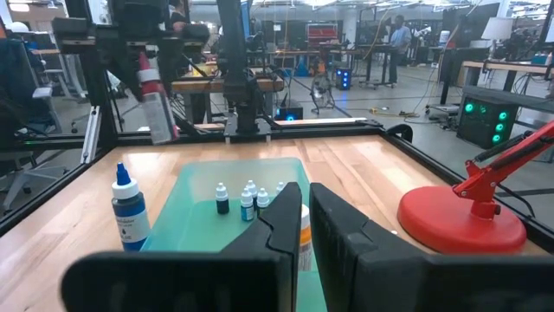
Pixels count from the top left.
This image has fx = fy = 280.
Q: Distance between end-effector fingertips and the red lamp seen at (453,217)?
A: 350 mm
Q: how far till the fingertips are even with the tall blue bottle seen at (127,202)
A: 150 mm
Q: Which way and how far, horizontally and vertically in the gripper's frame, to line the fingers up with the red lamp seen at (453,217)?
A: 223 mm right; 151 mm down
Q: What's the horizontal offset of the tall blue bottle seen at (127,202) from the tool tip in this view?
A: 161 mm left
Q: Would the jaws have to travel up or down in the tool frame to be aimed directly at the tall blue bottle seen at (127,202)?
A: down
